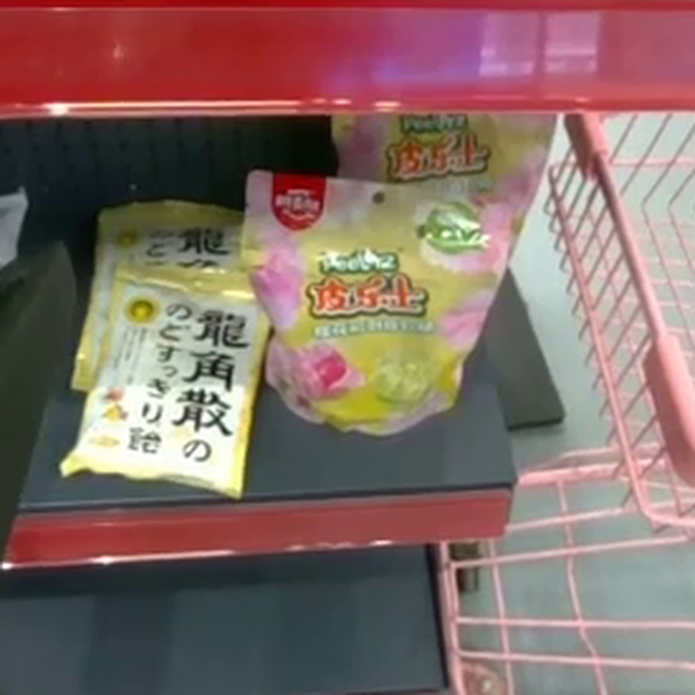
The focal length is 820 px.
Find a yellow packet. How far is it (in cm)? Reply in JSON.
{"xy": [165, 425], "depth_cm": 60.0}
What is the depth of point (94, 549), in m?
0.60
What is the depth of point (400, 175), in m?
0.65
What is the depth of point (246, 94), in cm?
27.4
